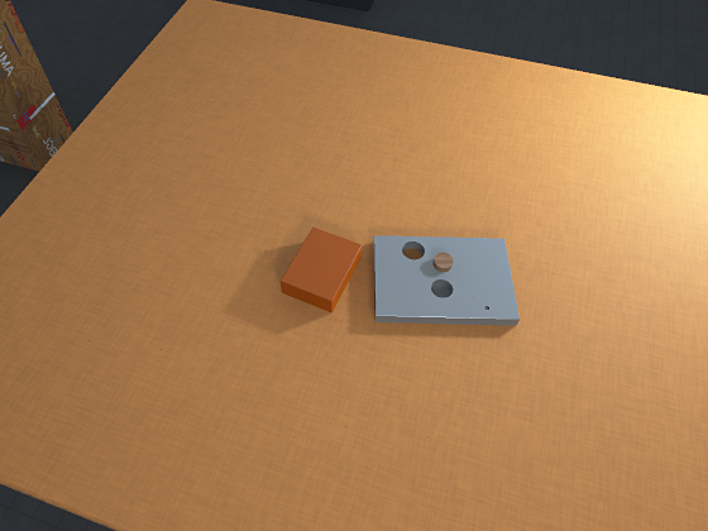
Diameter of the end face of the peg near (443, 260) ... 2.2 cm
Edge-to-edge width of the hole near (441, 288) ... 2.4 cm
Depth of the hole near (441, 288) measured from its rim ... 1.2 cm
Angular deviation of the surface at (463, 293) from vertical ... 90°
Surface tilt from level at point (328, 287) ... 0°
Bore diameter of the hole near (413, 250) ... 2.6 cm
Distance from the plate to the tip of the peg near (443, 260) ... 0.8 cm
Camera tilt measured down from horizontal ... 55°
